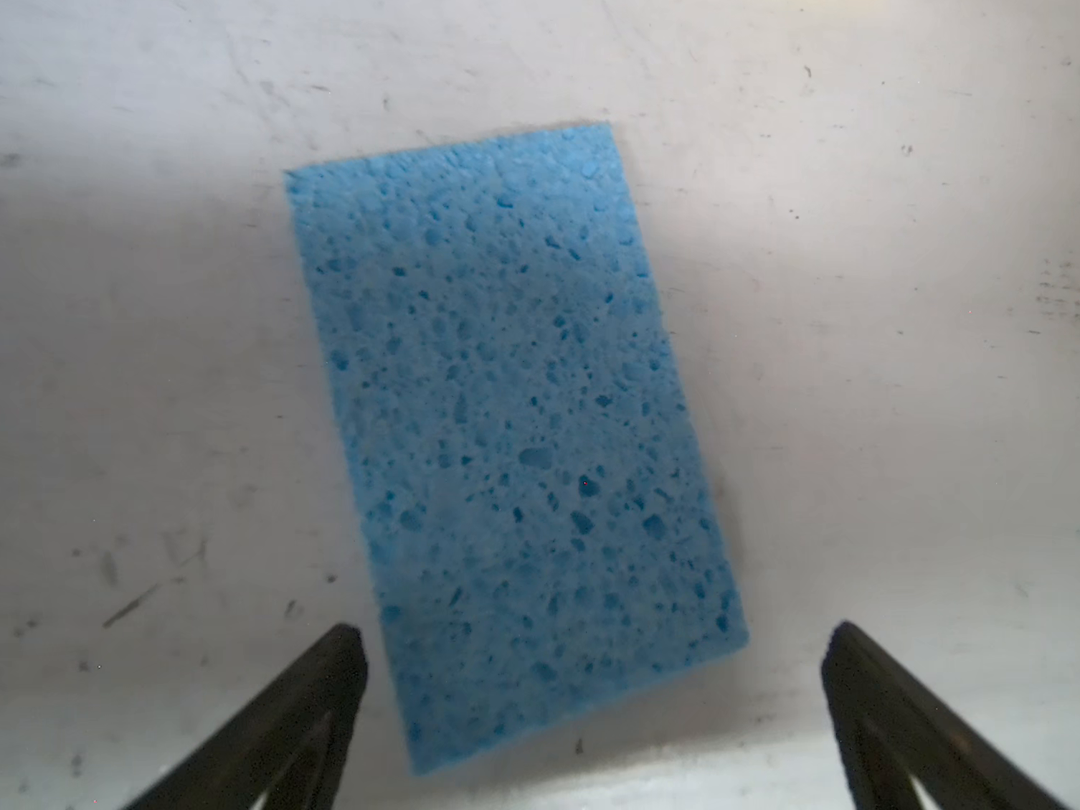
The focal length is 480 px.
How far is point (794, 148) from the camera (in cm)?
14.2
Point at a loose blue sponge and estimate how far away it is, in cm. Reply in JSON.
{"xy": [511, 441], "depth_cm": 10.6}
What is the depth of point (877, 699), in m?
0.08
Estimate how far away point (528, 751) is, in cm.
11.2
